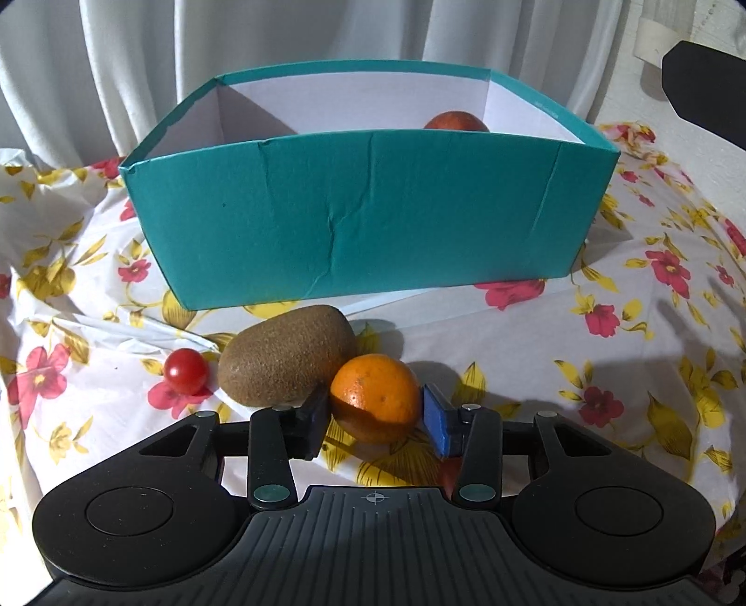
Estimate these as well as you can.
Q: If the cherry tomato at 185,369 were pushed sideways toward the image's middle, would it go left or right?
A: right
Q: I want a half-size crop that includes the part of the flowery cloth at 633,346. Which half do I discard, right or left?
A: left
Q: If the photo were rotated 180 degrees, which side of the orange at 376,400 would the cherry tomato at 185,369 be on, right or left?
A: right
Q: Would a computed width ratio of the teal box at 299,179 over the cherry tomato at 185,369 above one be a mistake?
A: no
